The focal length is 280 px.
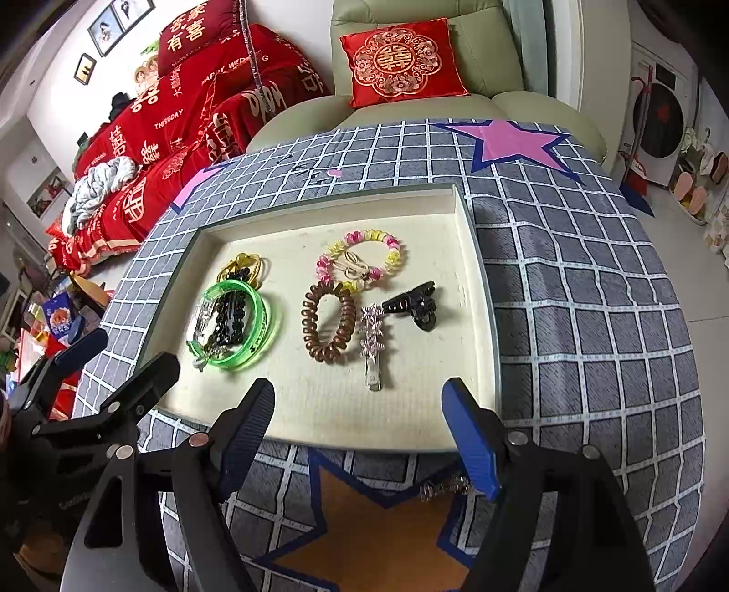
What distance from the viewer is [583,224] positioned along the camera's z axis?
0.681 feet

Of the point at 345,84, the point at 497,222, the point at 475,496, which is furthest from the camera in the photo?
the point at 345,84

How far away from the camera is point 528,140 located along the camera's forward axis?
302mm

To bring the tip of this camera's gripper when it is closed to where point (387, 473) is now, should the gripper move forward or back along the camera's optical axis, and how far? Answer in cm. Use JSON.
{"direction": "forward", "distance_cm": 2.0}

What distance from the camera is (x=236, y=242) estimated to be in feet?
0.99

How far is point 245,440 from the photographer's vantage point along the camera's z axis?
0.273ft

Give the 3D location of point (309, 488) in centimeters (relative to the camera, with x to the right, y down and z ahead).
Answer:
(-3.0, 11.4, 15.3)

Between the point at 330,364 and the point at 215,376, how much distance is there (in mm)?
104

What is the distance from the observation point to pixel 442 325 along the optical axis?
19.0 centimetres

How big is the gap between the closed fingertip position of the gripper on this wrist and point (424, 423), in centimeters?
6.1

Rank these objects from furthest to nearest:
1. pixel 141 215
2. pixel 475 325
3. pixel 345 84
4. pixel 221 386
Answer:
pixel 141 215 > pixel 345 84 > pixel 221 386 > pixel 475 325

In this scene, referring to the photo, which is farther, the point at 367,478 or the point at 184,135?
the point at 184,135

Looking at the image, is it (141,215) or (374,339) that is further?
(141,215)

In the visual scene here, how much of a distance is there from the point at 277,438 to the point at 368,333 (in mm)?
98

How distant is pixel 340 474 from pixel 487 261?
7.63 inches

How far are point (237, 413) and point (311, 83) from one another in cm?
162.4

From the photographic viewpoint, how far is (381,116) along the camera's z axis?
681 millimetres

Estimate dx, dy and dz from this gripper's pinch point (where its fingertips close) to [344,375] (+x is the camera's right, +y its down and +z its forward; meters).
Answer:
(-0.010, 0.007, 0.058)

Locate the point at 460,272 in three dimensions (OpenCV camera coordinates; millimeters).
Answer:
(81, -31, 209)

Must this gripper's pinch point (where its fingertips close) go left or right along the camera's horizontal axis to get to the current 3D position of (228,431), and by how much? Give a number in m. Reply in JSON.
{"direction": "left", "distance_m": 0.043}

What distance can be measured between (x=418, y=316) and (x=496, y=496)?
0.445 ft

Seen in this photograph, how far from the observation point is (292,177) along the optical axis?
35.3cm

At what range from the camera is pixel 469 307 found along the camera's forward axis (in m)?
0.19

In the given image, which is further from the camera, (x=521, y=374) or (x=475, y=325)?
(x=475, y=325)

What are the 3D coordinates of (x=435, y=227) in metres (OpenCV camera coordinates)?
(0.071, -0.076, 0.240)

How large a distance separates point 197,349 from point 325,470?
141 millimetres

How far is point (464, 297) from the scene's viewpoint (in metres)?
0.20
